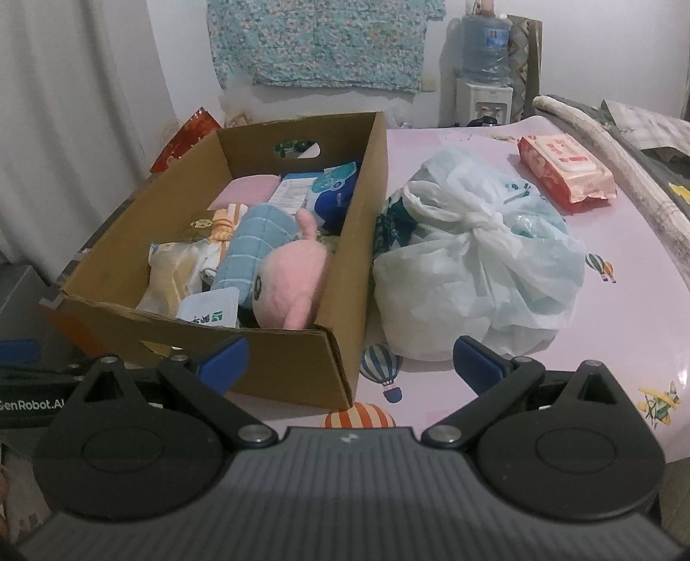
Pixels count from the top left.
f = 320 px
1. How much distance separates the camera from the pink plush toy located at (293, 280)?
A) 11 centimeters
B) 35 centimeters
C) 62 centimeters
D) 20 centimeters
D
2. For my depth test, please say which of the pink table located at (603, 323) and the pink wipes pack located at (565, 172) is the farther object.
A) the pink wipes pack
B) the pink table
A
3. For the log: distance between the rolled blue towel located at (249, 245) and the spot at pixel (501, 44)?
A) 271 centimeters
B) 431 centimeters
C) 170 centimeters
D) 686 centimeters
C
4. What distance is the rolled blue towel located at (249, 245) from the camera at?
A) 17 centimeters
B) 30 centimeters
B
5. Using depth, how far is the pink plush toy located at (293, 280) from the pink wipes pack located at (565, 172)?
A) 39 centimeters
B) 27 centimeters
A
